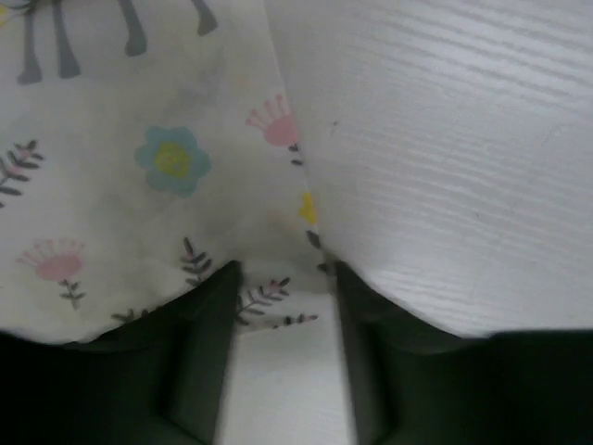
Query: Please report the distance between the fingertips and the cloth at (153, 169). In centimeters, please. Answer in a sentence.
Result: The cloth at (153, 169) sits 6.3 centimeters from the gripper's fingertips.
